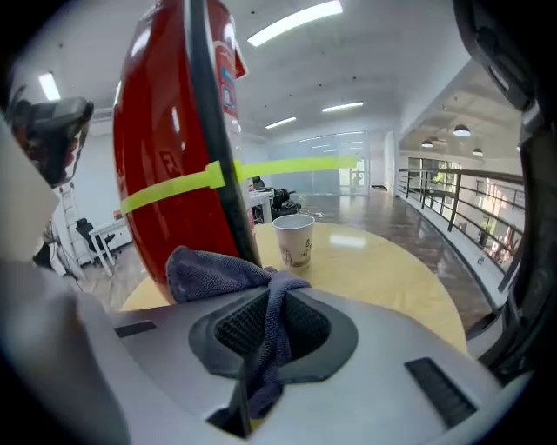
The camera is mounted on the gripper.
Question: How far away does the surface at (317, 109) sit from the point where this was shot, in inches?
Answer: It's roughly 151.3 in from the lens.

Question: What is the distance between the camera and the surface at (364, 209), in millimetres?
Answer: 2803 mm, roughly.

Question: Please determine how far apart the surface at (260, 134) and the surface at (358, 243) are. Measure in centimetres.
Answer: About 619.9 cm, straight-line.

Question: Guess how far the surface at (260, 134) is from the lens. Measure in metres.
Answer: 5.078 m.

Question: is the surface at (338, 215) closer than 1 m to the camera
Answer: no

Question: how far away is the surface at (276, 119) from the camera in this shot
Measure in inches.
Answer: I'd say 184.2 in.

